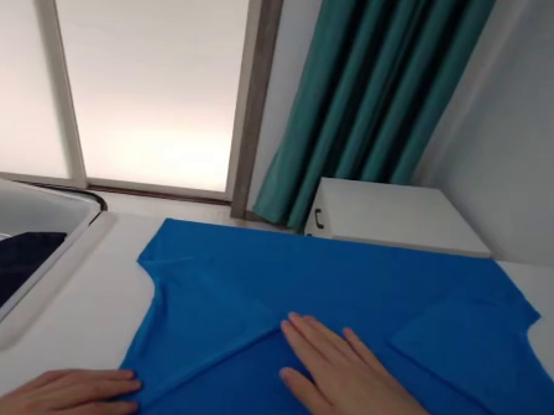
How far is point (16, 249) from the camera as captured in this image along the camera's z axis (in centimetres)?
56.8

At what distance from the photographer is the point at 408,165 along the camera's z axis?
1.466m

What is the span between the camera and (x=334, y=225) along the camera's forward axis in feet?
4.091

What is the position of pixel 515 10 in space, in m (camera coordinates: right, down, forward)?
(0.674, -0.753, 1.149)

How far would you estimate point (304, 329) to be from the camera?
1.435ft

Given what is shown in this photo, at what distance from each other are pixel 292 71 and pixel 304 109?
172 millimetres

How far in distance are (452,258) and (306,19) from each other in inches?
38.10

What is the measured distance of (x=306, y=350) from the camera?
41.0cm

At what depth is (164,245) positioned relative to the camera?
56.7 cm

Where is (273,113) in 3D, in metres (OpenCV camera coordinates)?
(-0.015, -0.457, 1.384)

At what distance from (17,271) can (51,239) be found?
0.079 meters

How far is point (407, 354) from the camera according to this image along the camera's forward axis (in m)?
0.467

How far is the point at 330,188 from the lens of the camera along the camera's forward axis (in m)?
1.417

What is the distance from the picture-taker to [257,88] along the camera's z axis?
1351 mm

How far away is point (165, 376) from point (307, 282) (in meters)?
0.223

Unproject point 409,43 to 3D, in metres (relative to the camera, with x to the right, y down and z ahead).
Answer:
(0.374, -0.627, 1.116)
